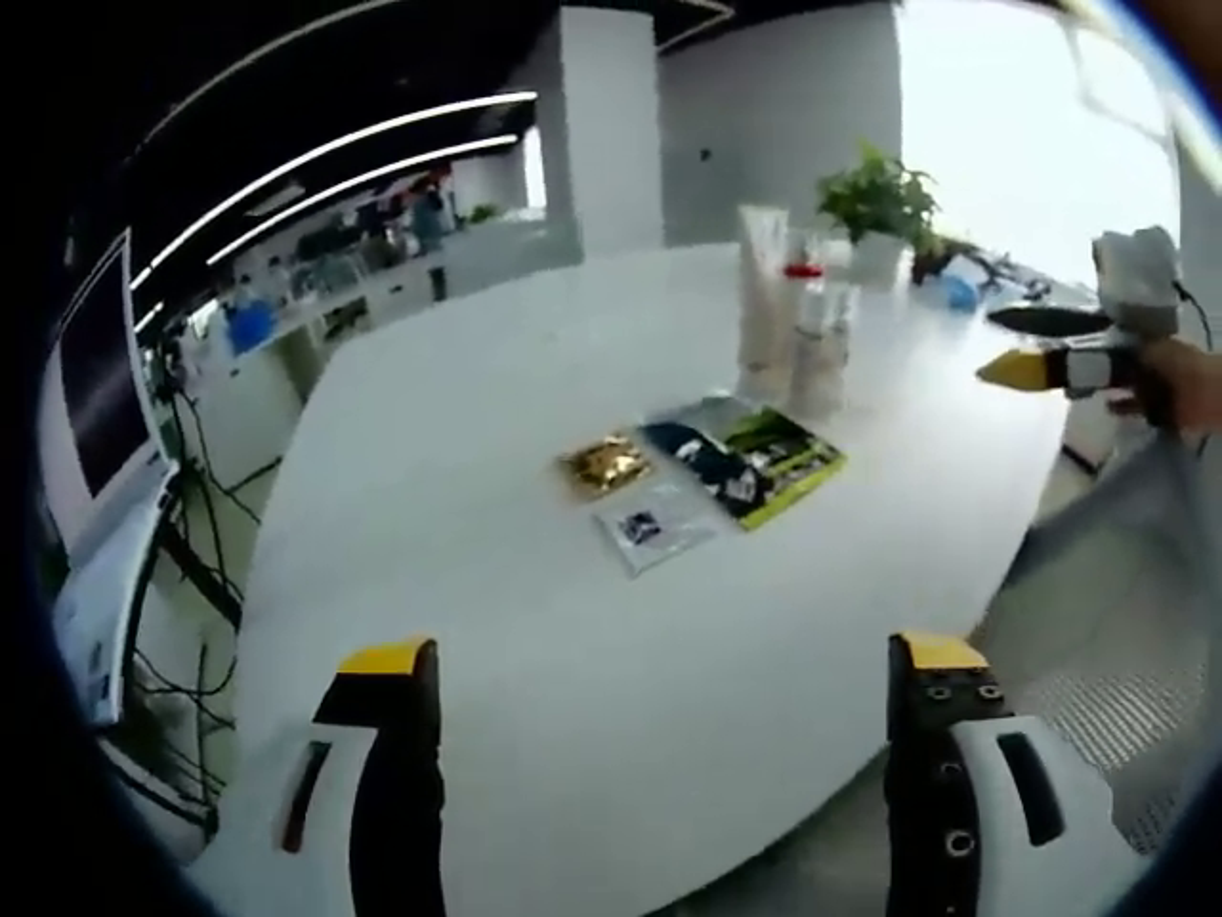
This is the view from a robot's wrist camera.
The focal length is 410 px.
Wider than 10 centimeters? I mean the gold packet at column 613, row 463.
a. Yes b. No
b. No
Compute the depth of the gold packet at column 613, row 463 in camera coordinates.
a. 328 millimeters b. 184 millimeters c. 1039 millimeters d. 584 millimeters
a. 328 millimeters
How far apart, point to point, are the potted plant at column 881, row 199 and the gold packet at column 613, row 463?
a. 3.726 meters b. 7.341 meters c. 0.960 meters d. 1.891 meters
c. 0.960 meters
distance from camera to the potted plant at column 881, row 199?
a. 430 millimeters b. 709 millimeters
b. 709 millimeters
